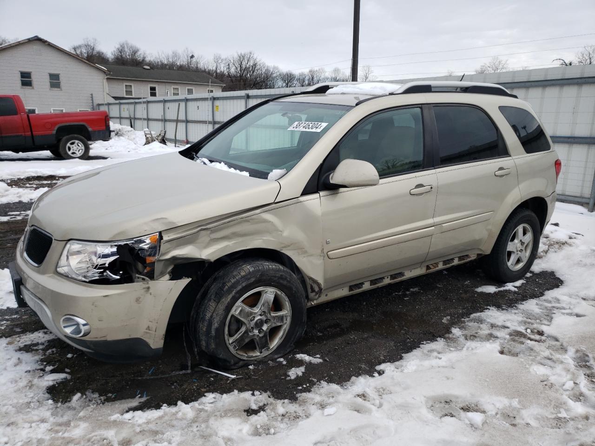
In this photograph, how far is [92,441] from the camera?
2338 mm

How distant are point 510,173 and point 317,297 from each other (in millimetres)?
2253

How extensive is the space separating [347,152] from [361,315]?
58.0 inches

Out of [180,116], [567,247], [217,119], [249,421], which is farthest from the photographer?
[180,116]

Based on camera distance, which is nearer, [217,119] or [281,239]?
[281,239]

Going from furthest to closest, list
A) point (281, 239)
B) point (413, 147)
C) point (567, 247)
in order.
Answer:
point (567, 247) → point (413, 147) → point (281, 239)

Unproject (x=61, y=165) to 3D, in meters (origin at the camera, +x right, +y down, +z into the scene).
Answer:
(-6.78, -1.66, 13.23)

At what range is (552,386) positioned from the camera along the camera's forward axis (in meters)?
2.95

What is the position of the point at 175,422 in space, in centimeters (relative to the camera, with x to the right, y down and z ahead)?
(-67, 109, 251)

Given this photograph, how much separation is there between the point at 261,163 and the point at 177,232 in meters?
1.02

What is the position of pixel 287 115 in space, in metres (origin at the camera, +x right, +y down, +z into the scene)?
(-0.09, -0.90, 3.85)

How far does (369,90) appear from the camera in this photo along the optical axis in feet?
12.7

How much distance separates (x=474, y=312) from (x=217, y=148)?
2.67 m

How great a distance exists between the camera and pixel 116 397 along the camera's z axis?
275cm

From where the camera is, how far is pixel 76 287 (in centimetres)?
251

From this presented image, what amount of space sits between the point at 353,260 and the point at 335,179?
664 mm

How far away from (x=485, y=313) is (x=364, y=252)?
1450mm

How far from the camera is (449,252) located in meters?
4.04

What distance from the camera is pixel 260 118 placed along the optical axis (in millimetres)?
4148

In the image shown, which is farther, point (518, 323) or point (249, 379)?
point (518, 323)

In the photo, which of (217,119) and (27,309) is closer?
(27,309)

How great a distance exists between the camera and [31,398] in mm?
2670

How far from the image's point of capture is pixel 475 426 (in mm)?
2545
